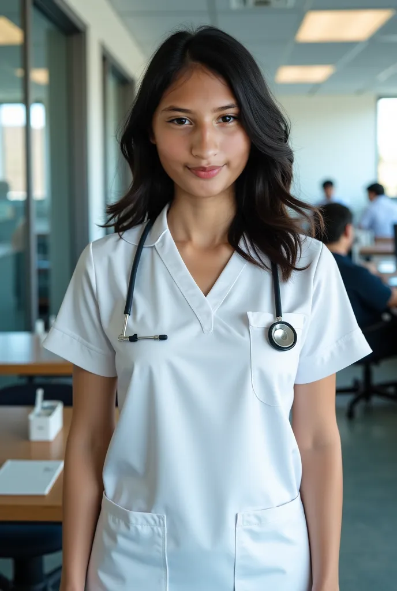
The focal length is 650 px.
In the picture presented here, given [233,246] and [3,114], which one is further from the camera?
[3,114]

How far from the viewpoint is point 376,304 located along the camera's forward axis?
11.1 feet

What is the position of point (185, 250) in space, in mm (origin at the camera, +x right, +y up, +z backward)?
(-22, 76, -1118)

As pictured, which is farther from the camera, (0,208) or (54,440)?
(0,208)

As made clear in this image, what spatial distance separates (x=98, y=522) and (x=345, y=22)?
5.74 meters

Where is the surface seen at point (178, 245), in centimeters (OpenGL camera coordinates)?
(-3, 9, -113)

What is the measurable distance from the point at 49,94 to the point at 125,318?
368 centimetres

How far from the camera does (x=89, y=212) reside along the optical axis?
197 inches

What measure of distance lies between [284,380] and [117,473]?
30 centimetres

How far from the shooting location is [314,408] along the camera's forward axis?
3.43 ft

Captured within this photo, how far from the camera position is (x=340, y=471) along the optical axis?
1051mm

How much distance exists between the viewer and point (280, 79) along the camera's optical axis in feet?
30.2

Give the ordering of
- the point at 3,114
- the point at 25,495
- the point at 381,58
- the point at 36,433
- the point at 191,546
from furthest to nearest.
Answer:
1. the point at 381,58
2. the point at 3,114
3. the point at 36,433
4. the point at 25,495
5. the point at 191,546

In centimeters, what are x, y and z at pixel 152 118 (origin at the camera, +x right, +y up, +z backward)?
(-8, 30, -110)

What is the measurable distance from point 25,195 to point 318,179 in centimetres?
817

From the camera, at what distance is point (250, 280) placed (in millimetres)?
1069

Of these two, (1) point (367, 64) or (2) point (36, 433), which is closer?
(2) point (36, 433)

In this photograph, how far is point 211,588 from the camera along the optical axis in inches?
38.4

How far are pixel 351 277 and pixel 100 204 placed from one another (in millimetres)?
2886

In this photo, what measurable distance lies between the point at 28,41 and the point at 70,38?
1146mm

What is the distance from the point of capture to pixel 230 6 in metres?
5.21

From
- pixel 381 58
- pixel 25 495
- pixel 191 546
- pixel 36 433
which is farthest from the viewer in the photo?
pixel 381 58

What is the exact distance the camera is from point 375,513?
2.75 m
